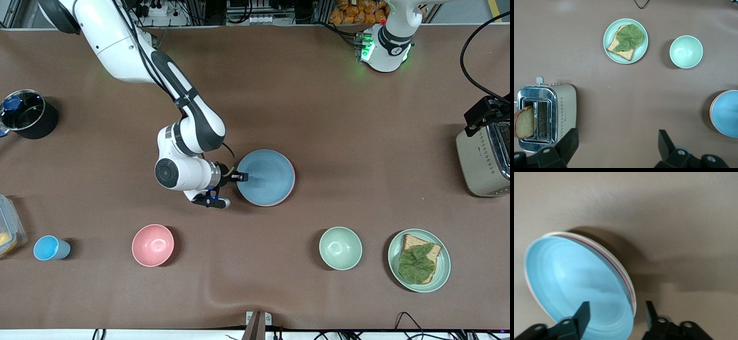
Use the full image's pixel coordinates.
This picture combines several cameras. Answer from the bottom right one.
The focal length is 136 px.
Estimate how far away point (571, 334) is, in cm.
8.8
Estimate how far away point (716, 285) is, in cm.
16.1
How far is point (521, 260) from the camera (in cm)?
25.9
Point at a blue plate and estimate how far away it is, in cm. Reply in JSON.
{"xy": [577, 284], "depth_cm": 20.5}
